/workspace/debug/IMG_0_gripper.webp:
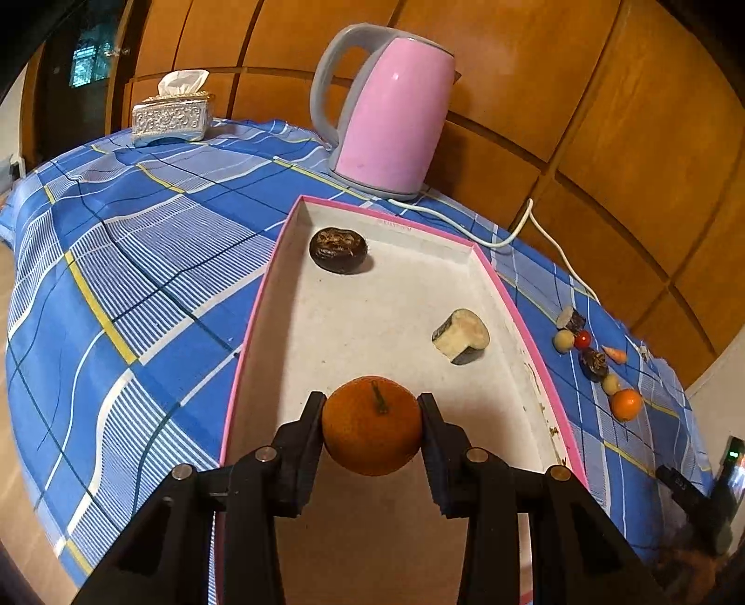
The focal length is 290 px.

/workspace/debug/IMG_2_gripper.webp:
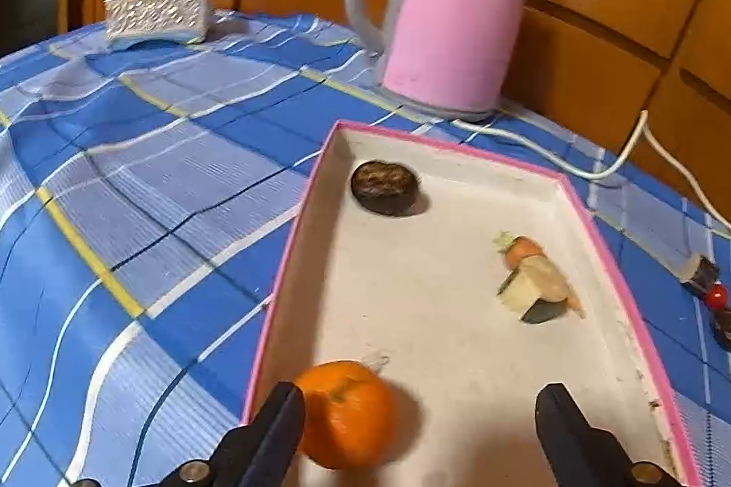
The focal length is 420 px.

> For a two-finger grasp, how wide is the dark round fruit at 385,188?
Approximately 0.044 m
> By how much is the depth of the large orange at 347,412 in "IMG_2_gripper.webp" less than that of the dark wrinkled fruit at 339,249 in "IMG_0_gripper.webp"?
0.077 m
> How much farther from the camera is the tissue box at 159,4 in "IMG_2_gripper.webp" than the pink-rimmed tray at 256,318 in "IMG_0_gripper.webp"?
0.266 m
